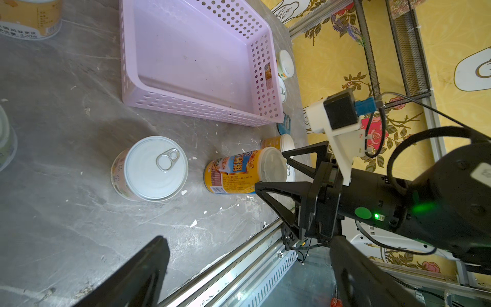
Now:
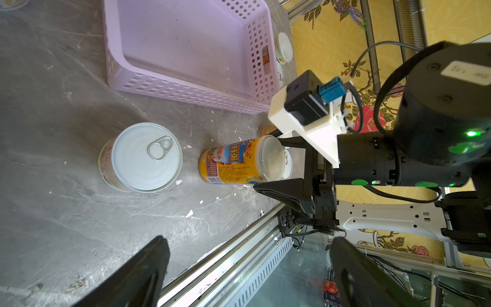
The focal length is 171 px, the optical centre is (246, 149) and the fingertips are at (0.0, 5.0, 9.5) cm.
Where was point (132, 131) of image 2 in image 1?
[143, 144]
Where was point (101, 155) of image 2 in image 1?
[114, 166]
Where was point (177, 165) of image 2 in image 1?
[183, 175]
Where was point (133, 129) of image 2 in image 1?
[144, 142]
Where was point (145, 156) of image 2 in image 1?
[154, 167]
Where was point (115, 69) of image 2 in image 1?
[130, 88]
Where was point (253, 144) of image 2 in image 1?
[256, 155]
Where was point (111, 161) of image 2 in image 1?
[124, 171]
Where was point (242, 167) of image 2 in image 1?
[245, 176]
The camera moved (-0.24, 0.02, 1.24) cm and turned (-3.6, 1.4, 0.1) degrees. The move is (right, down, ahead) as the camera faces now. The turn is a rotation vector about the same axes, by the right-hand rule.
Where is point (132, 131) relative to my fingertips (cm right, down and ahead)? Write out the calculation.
Match in image 1: (143, 144)
Lens distortion: small
Without the rotation = (143, 144) rotated by (3.6, -1.4, -0.1) degrees = (137, 133)
Shift in x = 137 - 132 = 5 px, too small to triangulate
Depth by eye ≈ 18.6 cm
Right of the camera ≈ -12.4 cm
Down from the camera ≈ -1.7 cm
From the fingertips = (right, down, depth) - fingertips = (-12.4, -1.7, 18.6) - (0.0, 5.0, 9.5) = (-12.4, -6.7, 9.1) cm
Is that point where the fingertips would close? no
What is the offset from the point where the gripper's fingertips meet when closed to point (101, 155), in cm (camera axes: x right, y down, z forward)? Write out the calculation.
Match in image 1: (114, 166)
Lens distortion: small
Without the rotation = (114, 166) rotated by (3.6, -1.4, -0.1) degrees = (108, 156)
Shift in x = 108 - 101 = 7 px, too small to triangulate
Depth by eye ≈ 20.0 cm
Right of the camera = (x - centre x) × depth / focal length = (101 - 246) × 20.0 / 171 = -17.0 cm
Down from the camera = (y - centre y) × depth / focal length = (155 - 149) × 20.0 / 171 = 0.7 cm
From the fingertips = (right, down, depth) - fingertips = (-17.0, 0.7, 20.0) - (0.0, 5.0, 9.5) = (-17.0, -4.3, 10.5) cm
Is that point where the fingertips would close? no
